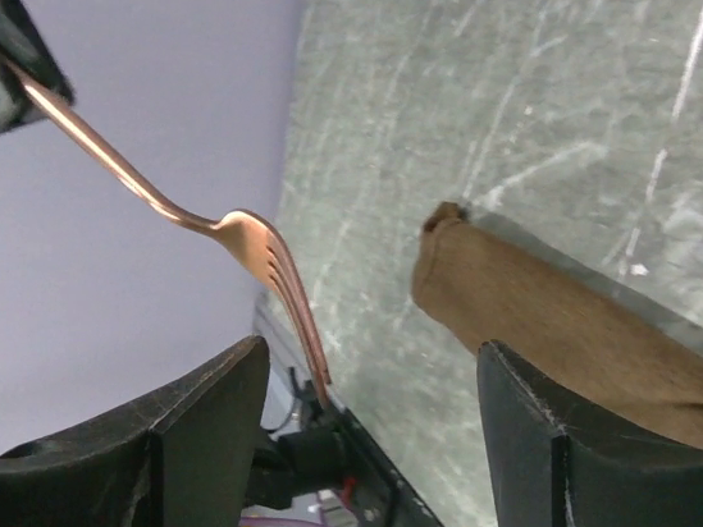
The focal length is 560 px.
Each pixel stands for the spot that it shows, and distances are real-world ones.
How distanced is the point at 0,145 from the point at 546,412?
0.662 m

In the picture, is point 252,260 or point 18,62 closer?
point 252,260

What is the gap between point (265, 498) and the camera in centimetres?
50.0

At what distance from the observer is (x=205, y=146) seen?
693 millimetres

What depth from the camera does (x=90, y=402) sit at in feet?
2.459

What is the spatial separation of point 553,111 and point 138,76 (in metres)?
0.482

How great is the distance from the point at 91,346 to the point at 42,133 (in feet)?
0.868

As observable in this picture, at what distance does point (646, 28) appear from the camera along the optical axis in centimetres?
27.8

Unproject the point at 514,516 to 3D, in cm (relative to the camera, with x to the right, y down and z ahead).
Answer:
(2.9, 4.6, 9.7)

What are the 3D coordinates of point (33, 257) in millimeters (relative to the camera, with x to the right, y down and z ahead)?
(-358, -6, 656)

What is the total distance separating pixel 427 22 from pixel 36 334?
0.571 metres

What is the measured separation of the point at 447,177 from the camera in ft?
1.394

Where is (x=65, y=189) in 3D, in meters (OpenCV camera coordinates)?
(-0.316, -0.081, 0.644)

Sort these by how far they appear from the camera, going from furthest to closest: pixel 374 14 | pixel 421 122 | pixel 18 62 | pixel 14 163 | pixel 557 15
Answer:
pixel 14 163
pixel 374 14
pixel 421 122
pixel 557 15
pixel 18 62

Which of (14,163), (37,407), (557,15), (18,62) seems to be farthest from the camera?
(37,407)

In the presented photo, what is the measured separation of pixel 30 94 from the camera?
216 mm

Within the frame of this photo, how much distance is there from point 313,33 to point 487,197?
1.168 feet

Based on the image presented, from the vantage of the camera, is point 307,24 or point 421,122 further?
point 307,24

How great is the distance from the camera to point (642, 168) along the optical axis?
28.0 cm

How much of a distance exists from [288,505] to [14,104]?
417mm

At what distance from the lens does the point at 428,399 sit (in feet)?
1.483

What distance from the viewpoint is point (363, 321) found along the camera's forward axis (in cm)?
54.7
